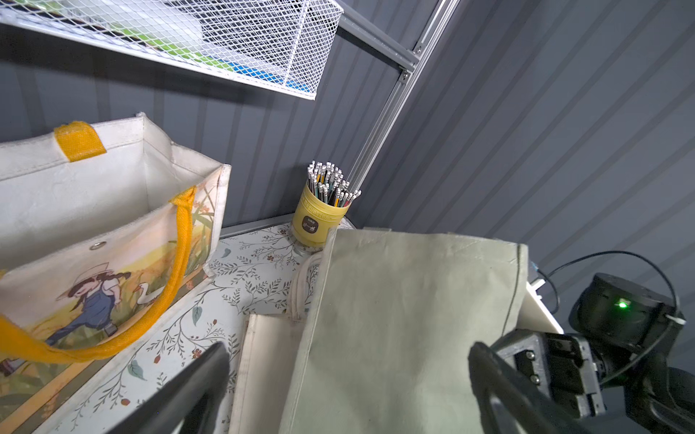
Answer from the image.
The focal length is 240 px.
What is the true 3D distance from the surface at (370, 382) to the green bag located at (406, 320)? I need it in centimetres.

6.4

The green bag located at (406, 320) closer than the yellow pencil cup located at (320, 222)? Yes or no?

Yes

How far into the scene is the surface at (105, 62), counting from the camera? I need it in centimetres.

27.3

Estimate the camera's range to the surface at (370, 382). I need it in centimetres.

23.2

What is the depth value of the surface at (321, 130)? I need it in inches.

22.7

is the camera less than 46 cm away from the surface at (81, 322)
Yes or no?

Yes

